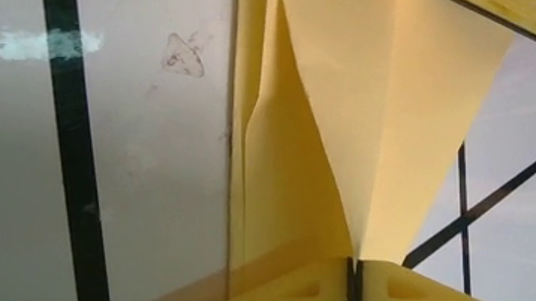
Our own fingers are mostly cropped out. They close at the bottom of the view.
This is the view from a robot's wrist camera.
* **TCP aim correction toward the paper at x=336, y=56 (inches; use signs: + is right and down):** -0.1, -1.2
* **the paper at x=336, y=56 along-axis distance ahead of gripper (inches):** 0.9
